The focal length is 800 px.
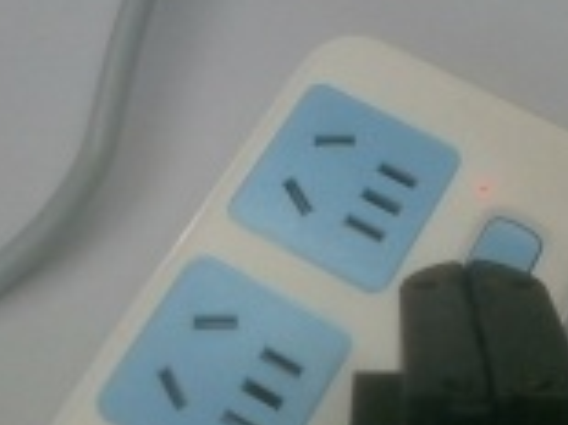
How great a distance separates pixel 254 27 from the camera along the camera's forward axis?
208 mm

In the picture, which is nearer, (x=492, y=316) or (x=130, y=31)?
(x=492, y=316)

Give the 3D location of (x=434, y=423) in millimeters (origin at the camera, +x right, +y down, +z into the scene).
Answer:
(15, 21, 78)

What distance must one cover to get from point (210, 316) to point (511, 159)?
66mm

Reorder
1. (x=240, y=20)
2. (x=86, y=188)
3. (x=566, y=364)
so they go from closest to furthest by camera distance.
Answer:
(x=566, y=364)
(x=86, y=188)
(x=240, y=20)

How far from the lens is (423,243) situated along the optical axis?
149mm

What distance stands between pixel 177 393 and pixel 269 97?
0.084 meters

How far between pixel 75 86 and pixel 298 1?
59mm

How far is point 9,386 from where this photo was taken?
0.584 ft

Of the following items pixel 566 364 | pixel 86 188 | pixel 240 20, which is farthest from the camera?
pixel 240 20

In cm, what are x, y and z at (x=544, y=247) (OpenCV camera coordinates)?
(4.9, 0.6, 14.6)

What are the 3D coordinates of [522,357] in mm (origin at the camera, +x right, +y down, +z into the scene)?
(26, 16, 84)

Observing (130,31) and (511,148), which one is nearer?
(511,148)

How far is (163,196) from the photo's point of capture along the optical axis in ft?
0.629

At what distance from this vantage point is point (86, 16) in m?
0.214

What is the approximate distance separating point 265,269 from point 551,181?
0.190 ft

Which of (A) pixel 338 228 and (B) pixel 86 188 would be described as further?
(B) pixel 86 188

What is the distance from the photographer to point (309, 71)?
0.168m

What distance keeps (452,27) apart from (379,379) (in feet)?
0.436

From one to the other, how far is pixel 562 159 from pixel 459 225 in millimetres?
26

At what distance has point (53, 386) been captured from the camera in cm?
17.7

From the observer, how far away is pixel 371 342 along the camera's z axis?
0.466ft

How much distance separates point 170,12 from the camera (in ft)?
0.695
